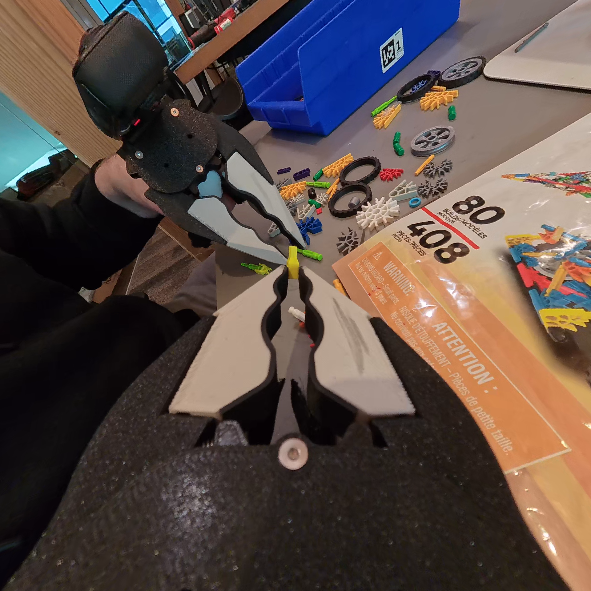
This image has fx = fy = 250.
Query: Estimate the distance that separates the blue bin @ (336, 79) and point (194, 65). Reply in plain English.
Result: As the crow flies, the blue bin @ (336, 79) to point (194, 65) is 509 mm.
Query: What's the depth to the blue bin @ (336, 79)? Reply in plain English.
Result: Relative to the camera, the blue bin @ (336, 79) sits at a depth of 319 mm.
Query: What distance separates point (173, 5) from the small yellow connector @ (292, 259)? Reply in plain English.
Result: The distance from point (173, 5) to the small yellow connector @ (292, 259) is 5247 mm.
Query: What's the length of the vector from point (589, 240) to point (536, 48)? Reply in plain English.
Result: A string stretched from point (589, 240) to point (536, 48) would measure 256 mm.
